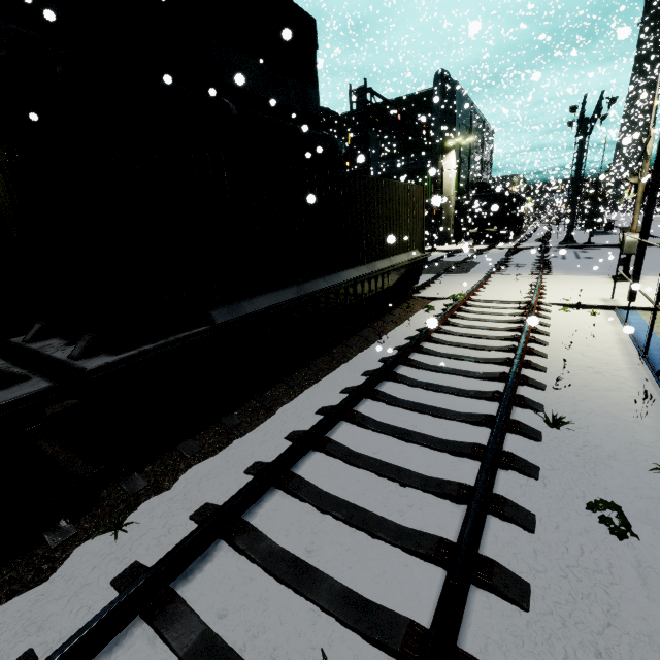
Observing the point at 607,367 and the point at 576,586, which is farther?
the point at 607,367

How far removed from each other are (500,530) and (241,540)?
241 cm

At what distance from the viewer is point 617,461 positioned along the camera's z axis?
13.0 feet

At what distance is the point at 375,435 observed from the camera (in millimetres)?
4641

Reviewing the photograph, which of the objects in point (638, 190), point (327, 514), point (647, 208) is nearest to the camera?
point (327, 514)

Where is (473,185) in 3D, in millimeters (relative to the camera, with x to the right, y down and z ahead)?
(18446, -18578, 42312)

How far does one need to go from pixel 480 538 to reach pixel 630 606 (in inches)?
42.5

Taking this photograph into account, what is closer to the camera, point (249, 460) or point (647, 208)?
point (249, 460)

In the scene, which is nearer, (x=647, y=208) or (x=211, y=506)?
(x=211, y=506)

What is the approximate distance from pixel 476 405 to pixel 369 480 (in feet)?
7.63

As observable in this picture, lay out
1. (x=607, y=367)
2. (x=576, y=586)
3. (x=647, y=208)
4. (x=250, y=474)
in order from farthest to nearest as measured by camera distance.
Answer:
(x=647, y=208)
(x=607, y=367)
(x=250, y=474)
(x=576, y=586)

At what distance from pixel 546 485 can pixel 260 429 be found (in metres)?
3.78

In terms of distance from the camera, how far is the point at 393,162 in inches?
1416

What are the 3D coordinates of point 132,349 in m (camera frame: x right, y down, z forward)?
(-2.56, 0.25, 4.28)

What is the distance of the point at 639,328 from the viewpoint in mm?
8078

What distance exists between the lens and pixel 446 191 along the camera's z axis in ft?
111

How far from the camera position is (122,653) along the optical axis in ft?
7.79

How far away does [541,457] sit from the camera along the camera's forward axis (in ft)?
13.1

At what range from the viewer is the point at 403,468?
3.90 meters

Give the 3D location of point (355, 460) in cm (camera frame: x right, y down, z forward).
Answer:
(31, 162, 410)

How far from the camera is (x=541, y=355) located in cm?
671

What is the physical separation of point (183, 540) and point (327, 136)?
13.8 meters

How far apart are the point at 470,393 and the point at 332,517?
322cm
